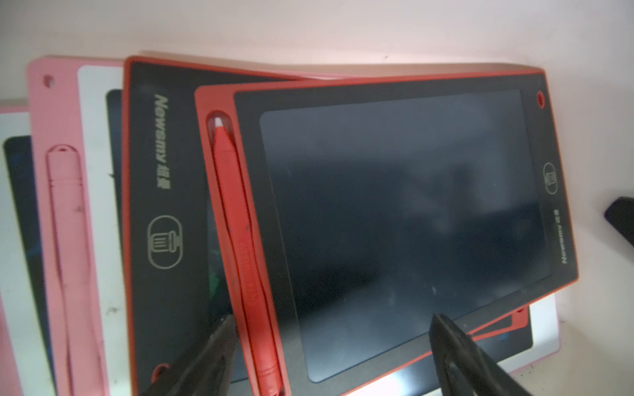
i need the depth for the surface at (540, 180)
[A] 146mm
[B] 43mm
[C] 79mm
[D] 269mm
[A]
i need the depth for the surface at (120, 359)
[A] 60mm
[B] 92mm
[B]
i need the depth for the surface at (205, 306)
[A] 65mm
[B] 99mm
[B]
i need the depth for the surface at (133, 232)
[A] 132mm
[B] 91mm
[B]
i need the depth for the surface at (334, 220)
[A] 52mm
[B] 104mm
[B]
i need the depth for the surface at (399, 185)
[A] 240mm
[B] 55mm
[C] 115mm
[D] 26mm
[C]
